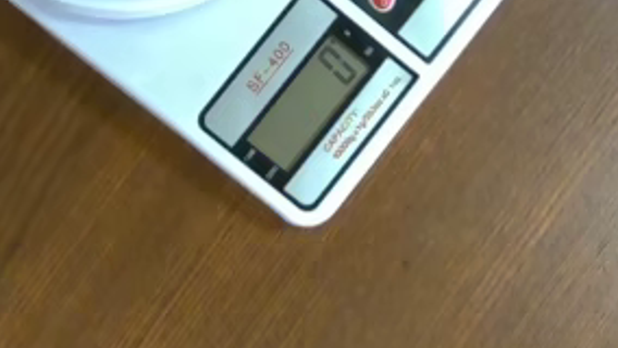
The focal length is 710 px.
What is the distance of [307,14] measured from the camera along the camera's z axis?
27.1 centimetres

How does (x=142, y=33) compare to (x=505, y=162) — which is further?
(x=505, y=162)

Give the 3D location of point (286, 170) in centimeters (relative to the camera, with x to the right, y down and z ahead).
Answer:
(-0.9, -0.1, 26.6)

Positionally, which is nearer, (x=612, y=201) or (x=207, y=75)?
(x=207, y=75)

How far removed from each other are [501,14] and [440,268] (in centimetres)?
10.6

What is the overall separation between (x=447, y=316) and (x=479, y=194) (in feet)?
0.164

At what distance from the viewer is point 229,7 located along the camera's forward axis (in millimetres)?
267

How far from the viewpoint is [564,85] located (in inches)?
11.71

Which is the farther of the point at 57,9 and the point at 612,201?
the point at 612,201

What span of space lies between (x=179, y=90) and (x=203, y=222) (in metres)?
0.054

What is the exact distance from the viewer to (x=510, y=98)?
29.5 cm

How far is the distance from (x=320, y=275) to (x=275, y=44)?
0.091m

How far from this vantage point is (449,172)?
11.38 inches

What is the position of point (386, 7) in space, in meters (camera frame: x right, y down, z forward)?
(0.028, -0.063, 0.277)

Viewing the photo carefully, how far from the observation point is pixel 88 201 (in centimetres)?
27.6

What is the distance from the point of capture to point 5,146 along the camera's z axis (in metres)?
0.277

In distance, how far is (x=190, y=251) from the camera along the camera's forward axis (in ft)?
0.908

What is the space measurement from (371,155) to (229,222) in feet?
0.200

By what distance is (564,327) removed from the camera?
0.284 meters

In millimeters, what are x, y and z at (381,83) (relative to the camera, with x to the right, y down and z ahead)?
(27, -34, 275)

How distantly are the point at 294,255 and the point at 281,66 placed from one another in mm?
74
